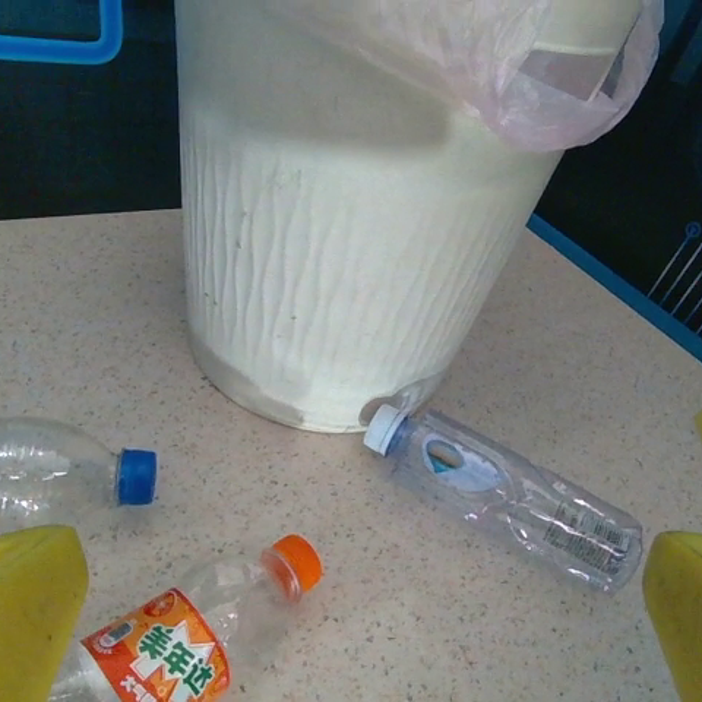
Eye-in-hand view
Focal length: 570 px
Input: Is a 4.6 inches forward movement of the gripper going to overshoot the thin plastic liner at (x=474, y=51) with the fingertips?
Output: No.
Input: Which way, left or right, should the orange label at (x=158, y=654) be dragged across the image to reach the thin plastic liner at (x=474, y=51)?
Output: Right.
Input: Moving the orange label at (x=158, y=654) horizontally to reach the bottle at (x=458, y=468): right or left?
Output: Right.
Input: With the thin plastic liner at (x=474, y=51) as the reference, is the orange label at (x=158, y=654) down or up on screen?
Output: Down.
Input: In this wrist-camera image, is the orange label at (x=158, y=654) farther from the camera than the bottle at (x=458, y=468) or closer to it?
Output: Closer.
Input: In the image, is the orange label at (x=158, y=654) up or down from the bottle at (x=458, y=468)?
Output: Down.
